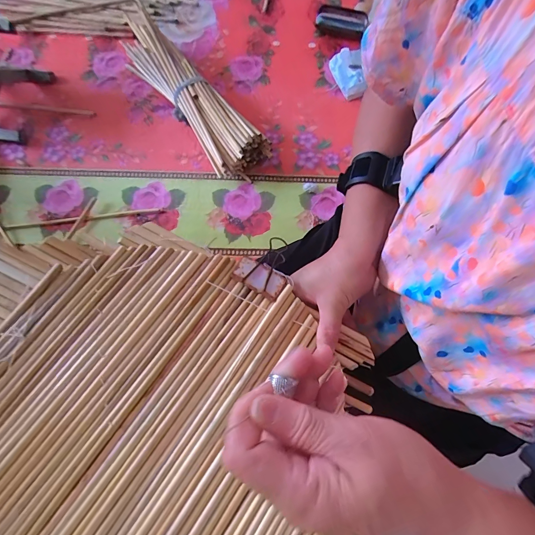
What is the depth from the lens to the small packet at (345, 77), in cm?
89.4
